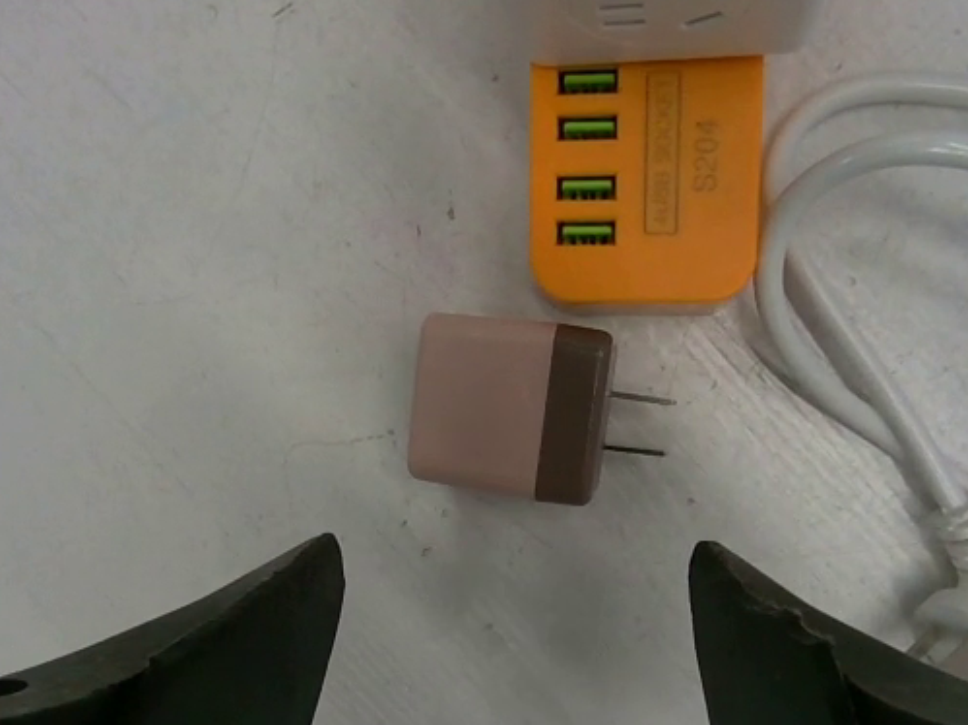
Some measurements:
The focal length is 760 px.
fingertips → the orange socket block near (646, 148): 9 centimeters
